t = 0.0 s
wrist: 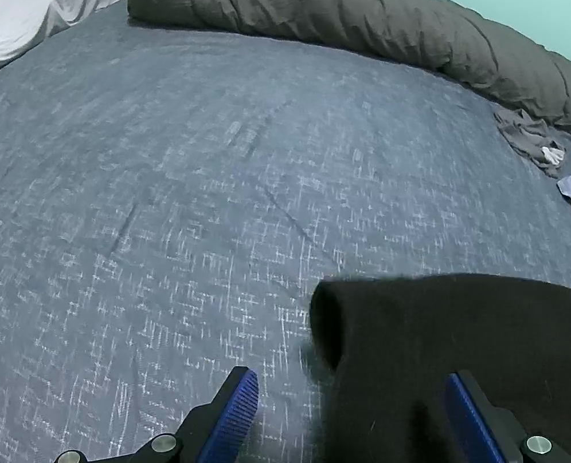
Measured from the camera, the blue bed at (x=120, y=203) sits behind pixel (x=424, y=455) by 16.2 cm.
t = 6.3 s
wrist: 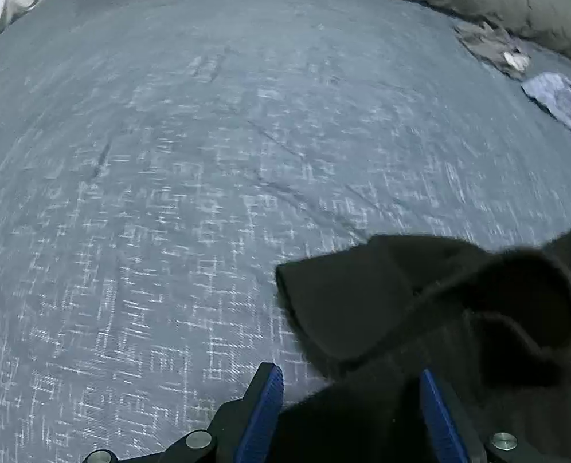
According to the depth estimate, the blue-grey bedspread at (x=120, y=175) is 26.9 cm from the camera.
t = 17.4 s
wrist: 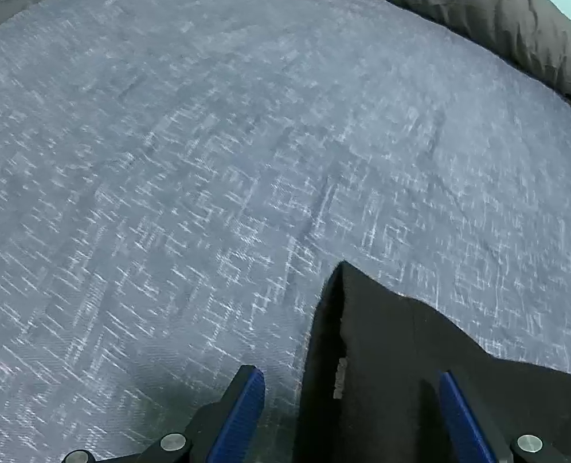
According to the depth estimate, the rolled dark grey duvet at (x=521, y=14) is 43.3 cm from the camera.
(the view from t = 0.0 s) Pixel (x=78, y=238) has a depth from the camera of 25.0 cm.
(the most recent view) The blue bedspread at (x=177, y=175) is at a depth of 22.4 cm.
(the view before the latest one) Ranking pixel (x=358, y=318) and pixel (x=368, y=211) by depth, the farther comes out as pixel (x=368, y=211).
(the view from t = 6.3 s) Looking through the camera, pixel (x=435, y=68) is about 42.9 cm away.
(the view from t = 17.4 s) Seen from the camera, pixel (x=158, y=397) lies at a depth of 14.8 cm.
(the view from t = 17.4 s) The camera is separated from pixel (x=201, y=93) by 28.0 cm.
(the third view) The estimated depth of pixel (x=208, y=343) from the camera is 16.9 cm.
